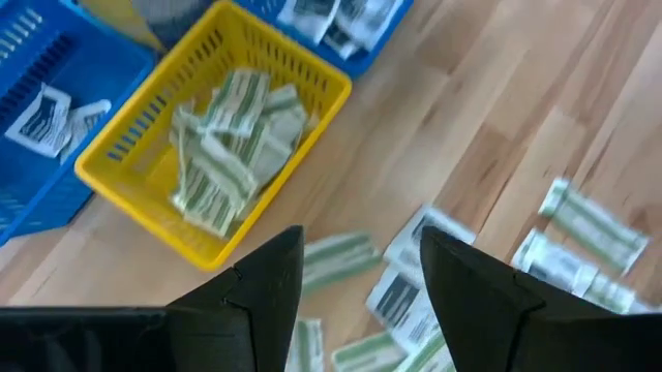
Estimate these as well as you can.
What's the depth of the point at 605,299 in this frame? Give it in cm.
about 25.7cm

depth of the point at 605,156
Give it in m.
about 0.281m

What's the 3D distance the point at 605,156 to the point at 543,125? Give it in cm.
about 5.8cm

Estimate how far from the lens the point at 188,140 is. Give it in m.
about 0.233m

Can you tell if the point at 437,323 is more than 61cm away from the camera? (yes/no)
no

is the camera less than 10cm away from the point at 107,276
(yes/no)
no

